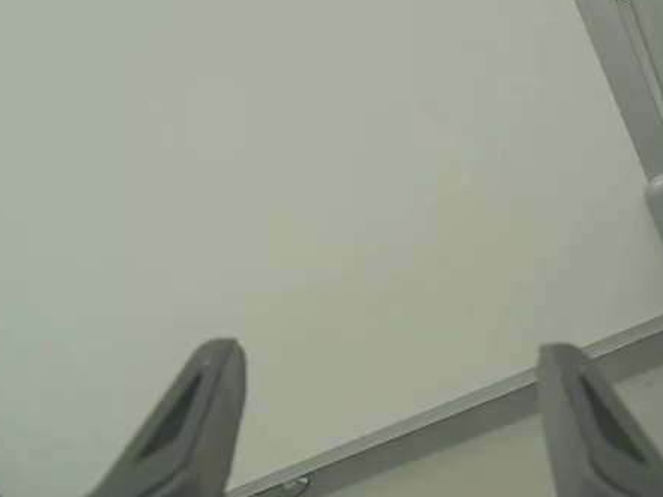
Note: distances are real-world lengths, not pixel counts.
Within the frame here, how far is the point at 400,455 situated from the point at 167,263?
1.336 ft

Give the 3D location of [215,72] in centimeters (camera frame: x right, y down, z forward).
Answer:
(-11.5, -17.5, 75.9)

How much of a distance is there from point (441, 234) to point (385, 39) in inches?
8.41

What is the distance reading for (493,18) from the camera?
0.71 meters

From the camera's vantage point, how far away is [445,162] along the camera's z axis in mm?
771

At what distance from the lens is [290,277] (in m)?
0.85

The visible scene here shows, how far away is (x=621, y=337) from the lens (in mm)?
834

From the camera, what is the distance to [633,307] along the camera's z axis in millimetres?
816

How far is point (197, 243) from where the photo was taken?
2.763ft

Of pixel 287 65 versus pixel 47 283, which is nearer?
pixel 287 65

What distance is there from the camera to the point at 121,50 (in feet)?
2.48

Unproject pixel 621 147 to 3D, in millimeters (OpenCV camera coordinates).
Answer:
(295, -102, 745)

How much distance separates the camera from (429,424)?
100.9 cm

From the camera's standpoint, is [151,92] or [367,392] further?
[367,392]

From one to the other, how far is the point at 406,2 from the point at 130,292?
453 mm

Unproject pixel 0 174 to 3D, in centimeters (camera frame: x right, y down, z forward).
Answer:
(-36.2, -8.0, 82.9)

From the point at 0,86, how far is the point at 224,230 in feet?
0.89

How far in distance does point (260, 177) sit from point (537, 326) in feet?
1.17

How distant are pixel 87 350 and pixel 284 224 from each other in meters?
0.31

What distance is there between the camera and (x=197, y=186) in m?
0.81
